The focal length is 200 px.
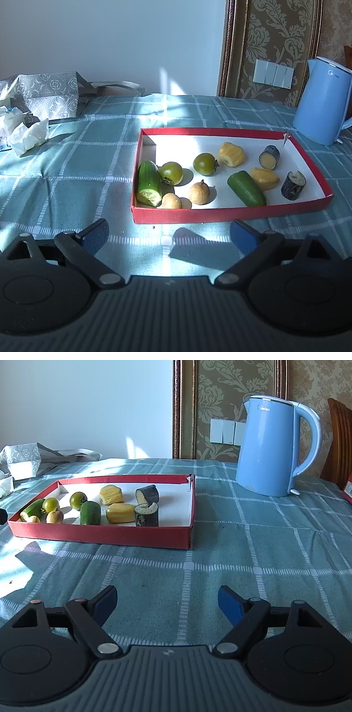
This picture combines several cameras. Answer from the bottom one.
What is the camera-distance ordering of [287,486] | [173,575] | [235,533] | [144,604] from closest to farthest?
1. [144,604]
2. [173,575]
3. [235,533]
4. [287,486]

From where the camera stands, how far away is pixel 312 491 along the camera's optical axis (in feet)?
1.570

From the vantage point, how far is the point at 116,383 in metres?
0.602

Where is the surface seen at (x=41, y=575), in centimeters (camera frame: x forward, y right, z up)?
(21.7, -17.3, -5.1)

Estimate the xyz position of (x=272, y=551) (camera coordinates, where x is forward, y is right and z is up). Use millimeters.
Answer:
(267, 139, -22)

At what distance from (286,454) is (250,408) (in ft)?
0.443

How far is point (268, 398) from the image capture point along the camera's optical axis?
326 millimetres

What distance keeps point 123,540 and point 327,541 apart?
1.118 ft

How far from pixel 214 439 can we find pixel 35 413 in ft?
2.770

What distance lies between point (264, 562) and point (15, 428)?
120.8cm

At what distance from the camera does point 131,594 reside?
206mm

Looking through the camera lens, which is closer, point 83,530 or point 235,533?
point 83,530

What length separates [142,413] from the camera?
67.7 cm

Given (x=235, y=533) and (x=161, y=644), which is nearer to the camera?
(x=161, y=644)

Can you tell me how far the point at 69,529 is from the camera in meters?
0.257

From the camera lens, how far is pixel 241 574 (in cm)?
23.2

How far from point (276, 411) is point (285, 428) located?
0.041 metres

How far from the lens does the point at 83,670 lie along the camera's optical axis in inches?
1.67

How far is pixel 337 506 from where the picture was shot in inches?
16.44

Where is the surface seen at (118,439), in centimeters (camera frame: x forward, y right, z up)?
(75.7, -23.5, 40.4)

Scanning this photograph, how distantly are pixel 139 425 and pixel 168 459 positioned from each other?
232 mm

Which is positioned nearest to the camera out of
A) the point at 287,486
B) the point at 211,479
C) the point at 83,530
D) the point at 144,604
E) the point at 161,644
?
the point at 161,644

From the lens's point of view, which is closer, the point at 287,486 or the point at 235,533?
the point at 235,533
